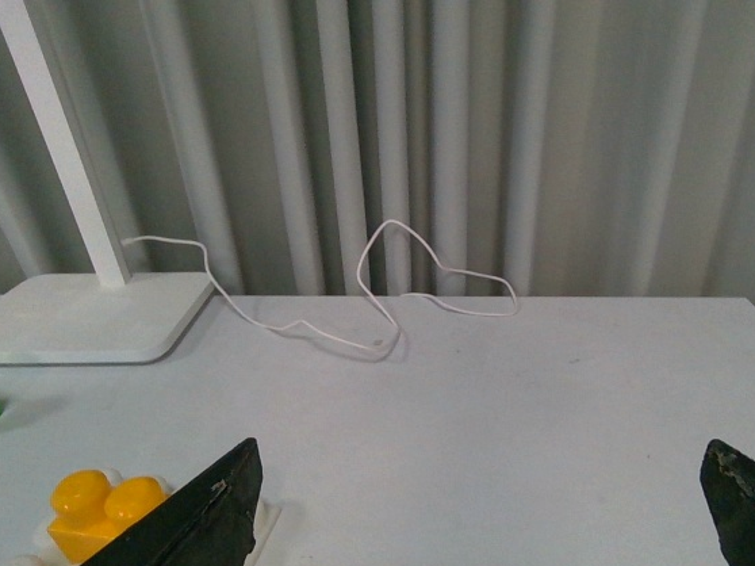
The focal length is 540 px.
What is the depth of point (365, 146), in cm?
55.3
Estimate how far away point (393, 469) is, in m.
0.37
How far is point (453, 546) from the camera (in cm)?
32.1
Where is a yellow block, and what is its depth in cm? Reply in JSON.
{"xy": [94, 511], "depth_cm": 28.3}
